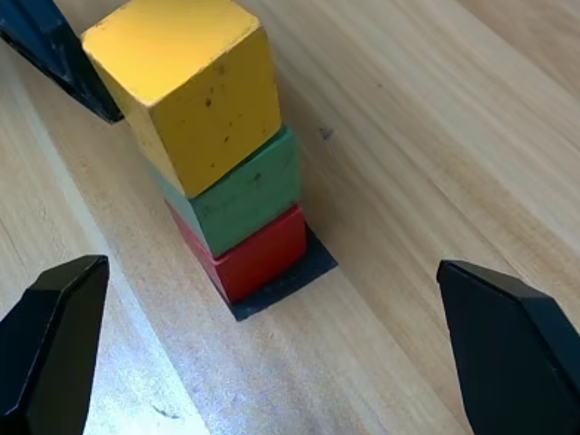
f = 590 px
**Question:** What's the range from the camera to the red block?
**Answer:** 23.3 cm.

